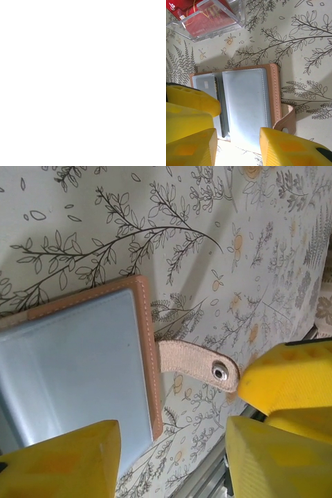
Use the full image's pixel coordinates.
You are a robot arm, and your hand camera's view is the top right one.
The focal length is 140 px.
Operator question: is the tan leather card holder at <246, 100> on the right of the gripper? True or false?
true
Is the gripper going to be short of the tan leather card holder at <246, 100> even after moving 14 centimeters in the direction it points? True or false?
false
